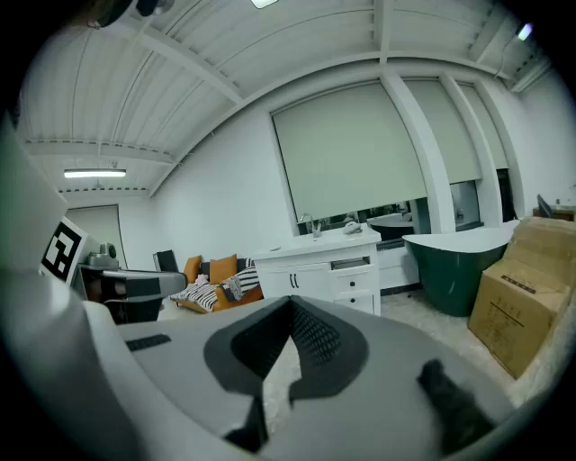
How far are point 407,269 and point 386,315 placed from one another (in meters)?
0.529

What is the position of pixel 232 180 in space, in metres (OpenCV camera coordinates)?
(-0.824, -0.722, 1.808)

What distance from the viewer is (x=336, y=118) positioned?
137.4 cm

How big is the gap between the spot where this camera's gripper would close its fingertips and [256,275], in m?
1.605

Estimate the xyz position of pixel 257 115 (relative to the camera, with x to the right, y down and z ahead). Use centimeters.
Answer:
(-45.4, -162.6, 156.1)

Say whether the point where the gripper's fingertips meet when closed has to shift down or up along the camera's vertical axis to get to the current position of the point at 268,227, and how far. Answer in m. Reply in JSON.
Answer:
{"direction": "up", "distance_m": 0.094}

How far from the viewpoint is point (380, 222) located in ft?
5.138

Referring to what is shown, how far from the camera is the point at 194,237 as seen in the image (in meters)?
2.309

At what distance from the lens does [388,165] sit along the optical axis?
1.250 m

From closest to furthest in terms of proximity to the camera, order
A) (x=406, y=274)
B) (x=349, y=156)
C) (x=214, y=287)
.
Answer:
(x=406, y=274), (x=349, y=156), (x=214, y=287)

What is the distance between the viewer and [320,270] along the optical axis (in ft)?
3.255

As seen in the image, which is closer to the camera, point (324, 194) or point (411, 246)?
point (411, 246)

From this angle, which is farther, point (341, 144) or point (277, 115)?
point (277, 115)

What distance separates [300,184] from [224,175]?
3.807ft

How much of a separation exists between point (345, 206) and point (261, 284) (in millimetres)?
1229

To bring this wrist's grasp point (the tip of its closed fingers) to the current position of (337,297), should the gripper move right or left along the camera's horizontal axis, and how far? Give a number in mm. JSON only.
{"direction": "right", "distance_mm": 341}

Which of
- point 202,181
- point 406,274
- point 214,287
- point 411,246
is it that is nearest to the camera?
point 411,246

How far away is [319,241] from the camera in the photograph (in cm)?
113.1

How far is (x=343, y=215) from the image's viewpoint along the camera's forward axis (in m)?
1.565

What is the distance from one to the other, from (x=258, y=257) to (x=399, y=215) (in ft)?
6.175

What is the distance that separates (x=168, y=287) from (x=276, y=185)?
1561mm

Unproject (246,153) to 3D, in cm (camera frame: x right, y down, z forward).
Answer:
(-60.4, -106.5, 168.3)

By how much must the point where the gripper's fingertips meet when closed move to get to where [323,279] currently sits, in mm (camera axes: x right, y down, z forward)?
(264, 322, 888)

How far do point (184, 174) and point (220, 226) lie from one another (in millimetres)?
1623

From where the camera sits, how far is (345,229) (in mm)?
1241

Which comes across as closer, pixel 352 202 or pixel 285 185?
pixel 352 202

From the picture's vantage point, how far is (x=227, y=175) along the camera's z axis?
183.9 centimetres
